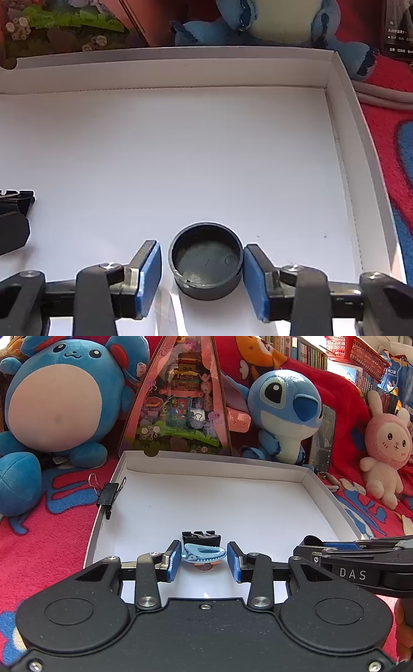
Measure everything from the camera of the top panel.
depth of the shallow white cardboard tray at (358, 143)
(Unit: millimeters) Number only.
195
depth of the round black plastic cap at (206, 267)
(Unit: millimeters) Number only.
166
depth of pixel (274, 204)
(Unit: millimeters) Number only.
199
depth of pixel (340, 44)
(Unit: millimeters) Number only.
258
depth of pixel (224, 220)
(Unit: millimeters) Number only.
195
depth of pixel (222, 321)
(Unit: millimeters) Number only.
160
